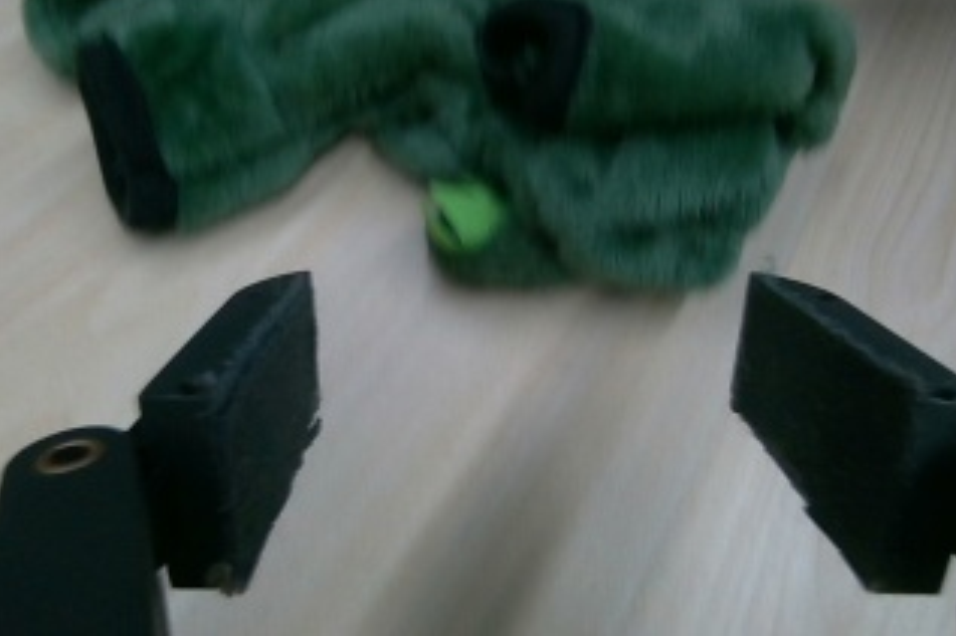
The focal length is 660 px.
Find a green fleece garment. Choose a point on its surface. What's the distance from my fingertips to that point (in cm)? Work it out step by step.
Where the fingertips would meet: pixel (526, 317), depth ~ 11.4 cm
Green fleece garment: pixel (601, 100), depth ~ 15.6 cm
Forward = object depth - fingertip depth = 15.6 - 11.4 = 4.2 cm
Right of the fingertips ~ 2.2 cm
Down from the fingertips ~ -4.9 cm
Total distance = sqrt(forward**2 + right**2 + down**2) = sqrt(4.2**2 + 2.2**2 + (-4.9)**2) = 6.8 cm
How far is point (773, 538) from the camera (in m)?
0.146
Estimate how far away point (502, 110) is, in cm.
16.9
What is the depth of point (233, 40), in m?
0.172
